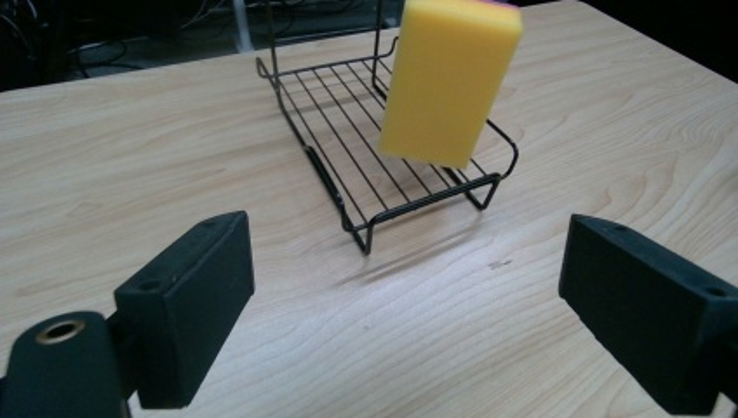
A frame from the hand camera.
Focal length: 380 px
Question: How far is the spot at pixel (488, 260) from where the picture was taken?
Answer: about 28.0 cm

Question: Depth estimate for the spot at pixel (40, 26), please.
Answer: about 139.8 cm

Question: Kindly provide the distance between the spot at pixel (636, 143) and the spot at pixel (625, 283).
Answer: about 39.2 cm

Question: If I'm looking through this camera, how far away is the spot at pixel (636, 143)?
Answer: about 38.7 cm

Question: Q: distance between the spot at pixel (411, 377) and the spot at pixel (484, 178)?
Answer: about 14.1 cm

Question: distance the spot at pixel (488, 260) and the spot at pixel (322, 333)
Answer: about 13.1 cm

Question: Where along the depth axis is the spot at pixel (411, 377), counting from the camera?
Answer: about 22.3 cm

